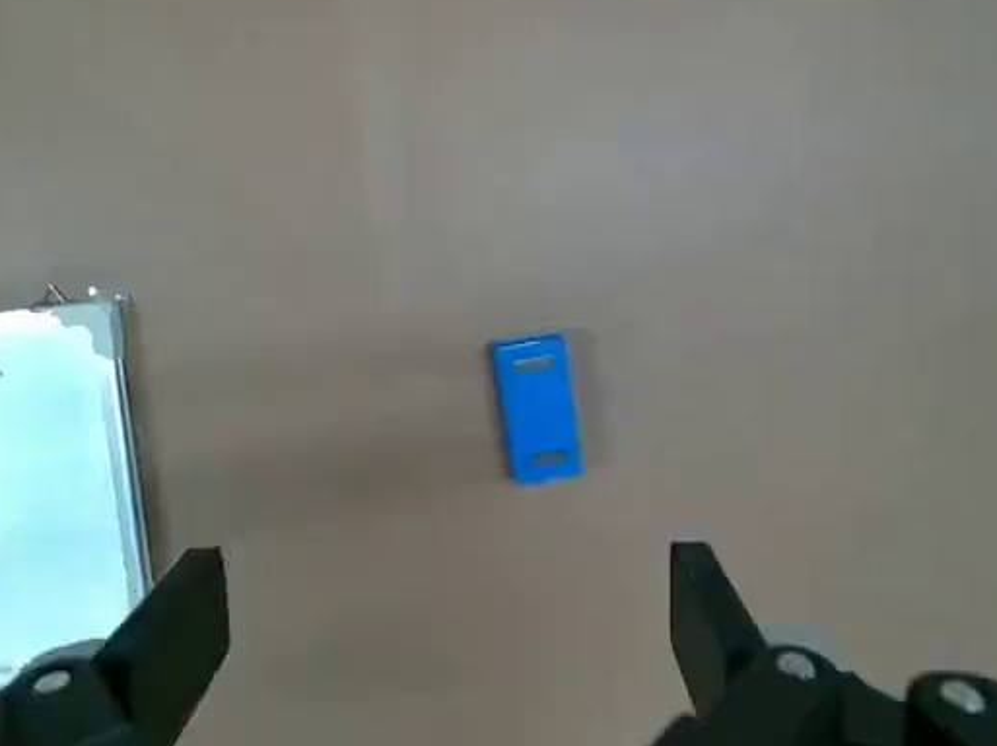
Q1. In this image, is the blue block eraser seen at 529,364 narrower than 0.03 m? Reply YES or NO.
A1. NO

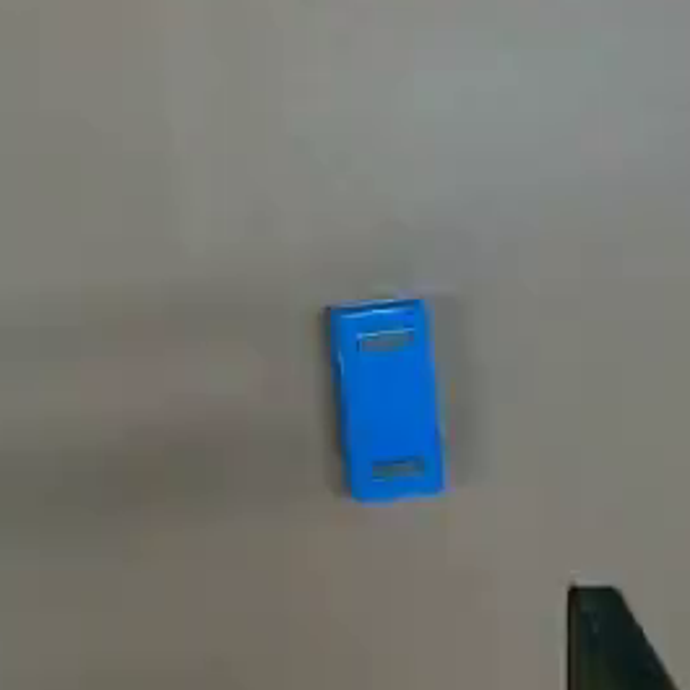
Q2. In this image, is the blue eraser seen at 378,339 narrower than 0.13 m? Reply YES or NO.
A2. YES

